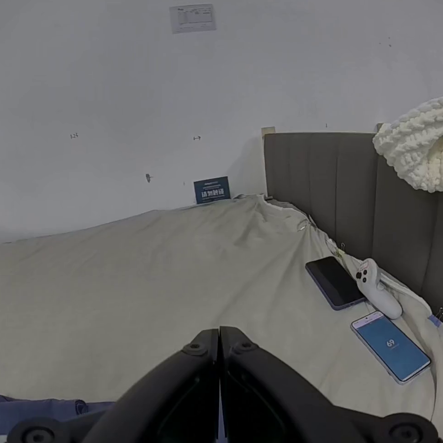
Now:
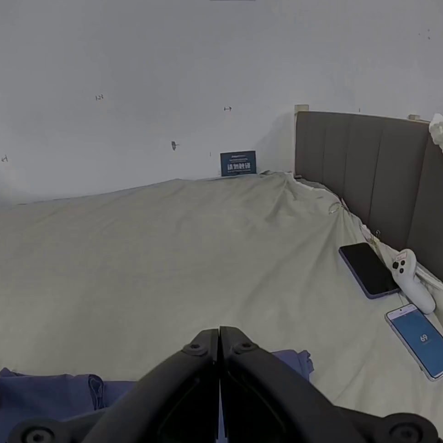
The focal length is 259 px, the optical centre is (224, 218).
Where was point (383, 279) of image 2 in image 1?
[349, 290]
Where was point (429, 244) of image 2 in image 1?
[392, 251]
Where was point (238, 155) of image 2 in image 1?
[211, 181]
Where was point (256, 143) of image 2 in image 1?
[228, 169]
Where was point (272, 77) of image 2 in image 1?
[238, 103]
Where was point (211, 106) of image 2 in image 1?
[181, 137]
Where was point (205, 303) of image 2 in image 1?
[176, 328]
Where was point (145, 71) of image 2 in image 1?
[116, 107]
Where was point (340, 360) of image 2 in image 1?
[304, 371]
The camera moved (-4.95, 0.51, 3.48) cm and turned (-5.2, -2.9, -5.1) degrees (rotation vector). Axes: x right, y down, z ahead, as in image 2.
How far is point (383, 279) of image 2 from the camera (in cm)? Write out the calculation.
Match in image 1: (349, 290)
Lens distortion: too large to triangulate
Depth by eye ≈ 44.9 cm
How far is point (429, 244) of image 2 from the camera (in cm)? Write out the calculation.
Match in image 1: (392, 251)
Lens distortion: too large to triangulate
Depth by eye ≈ 41.4 cm
